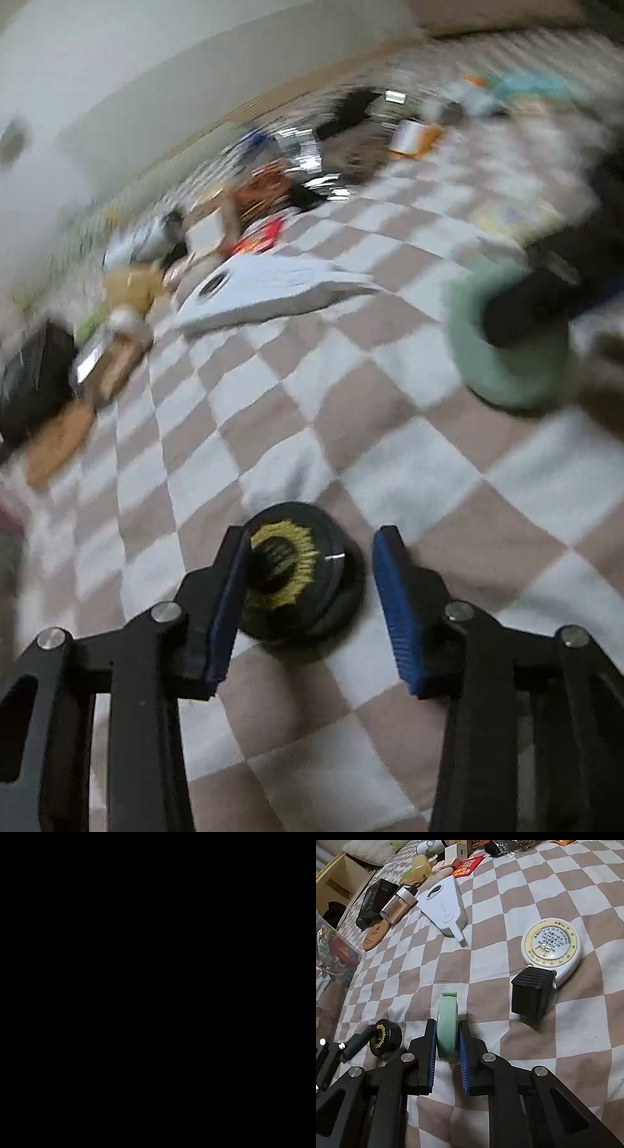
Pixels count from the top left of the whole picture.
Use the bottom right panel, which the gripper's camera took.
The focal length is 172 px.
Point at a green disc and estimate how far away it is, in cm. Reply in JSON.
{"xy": [446, 1026], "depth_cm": 10.4}
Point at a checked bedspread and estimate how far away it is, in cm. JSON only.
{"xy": [570, 882], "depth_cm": 12.7}
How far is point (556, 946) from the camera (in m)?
0.107
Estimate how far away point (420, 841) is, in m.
0.708
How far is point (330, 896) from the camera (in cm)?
88.5
